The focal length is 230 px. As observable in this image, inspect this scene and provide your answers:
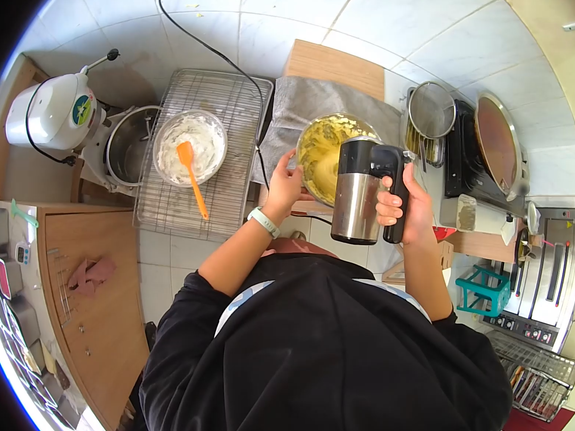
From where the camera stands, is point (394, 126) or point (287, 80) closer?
point (287, 80)

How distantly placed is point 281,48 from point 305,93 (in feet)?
0.756

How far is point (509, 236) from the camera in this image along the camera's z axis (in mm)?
769

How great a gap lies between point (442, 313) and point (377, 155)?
0.291 meters

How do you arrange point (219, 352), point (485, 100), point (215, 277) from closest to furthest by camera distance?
1. point (219, 352)
2. point (215, 277)
3. point (485, 100)

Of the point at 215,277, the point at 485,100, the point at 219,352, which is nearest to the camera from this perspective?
the point at 219,352

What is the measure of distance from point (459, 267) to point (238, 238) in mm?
2081

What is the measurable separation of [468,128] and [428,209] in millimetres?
550

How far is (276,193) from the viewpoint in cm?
40.0

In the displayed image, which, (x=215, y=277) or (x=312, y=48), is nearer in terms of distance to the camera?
(x=215, y=277)

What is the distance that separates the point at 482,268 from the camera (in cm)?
156.0

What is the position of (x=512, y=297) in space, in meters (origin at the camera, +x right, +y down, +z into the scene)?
(2.076, 0.780, 1.226)

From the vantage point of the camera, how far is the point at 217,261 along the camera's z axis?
13.50 inches

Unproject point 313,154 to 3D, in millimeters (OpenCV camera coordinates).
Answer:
(61, -147, 530)

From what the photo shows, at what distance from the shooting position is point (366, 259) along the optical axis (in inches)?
54.52

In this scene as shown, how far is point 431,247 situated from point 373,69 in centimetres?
58.9

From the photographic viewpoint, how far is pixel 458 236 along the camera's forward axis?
1191 mm

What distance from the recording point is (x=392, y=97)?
1.963 feet

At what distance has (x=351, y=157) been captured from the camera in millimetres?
373

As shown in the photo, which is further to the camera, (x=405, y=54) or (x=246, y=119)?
(x=246, y=119)

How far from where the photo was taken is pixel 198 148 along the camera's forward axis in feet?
2.175

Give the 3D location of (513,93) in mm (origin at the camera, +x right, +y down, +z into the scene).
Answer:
(852, -502, 446)

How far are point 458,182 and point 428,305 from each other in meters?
0.469
